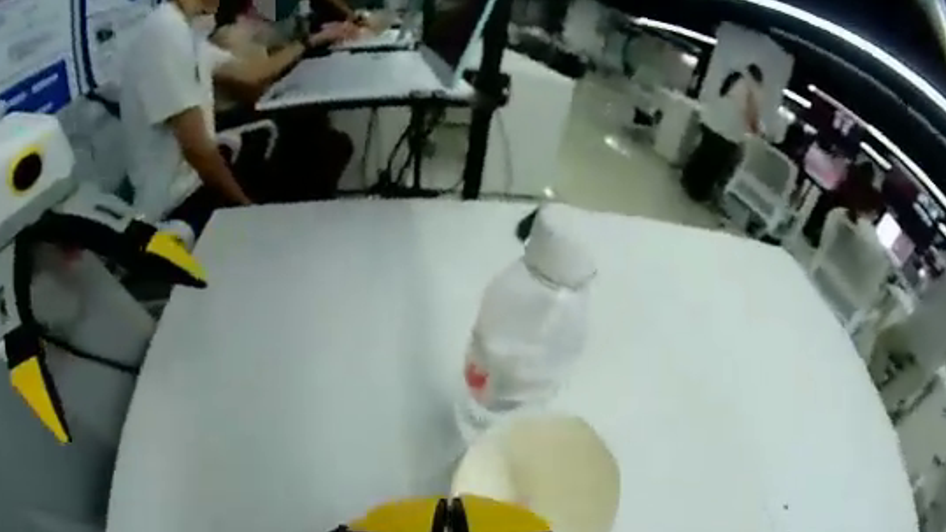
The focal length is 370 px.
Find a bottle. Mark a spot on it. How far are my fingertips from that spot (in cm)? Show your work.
Where the fingertips would meet: at (472, 471), depth: about 12.8 cm
Bottle: at (530, 329), depth: about 16.2 cm
Forward = object depth - fingertip depth = 16.2 - 12.8 = 3.4 cm
Right of the fingertips: about 2.8 cm
Down from the fingertips: about -5.1 cm
Distance = sqrt(forward^2 + right^2 + down^2) = sqrt(3.4^2 + 2.8^2 + (-5.1)^2) = 6.7 cm
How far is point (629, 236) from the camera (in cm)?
48.3
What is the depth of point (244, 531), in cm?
18.9
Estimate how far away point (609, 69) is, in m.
3.81
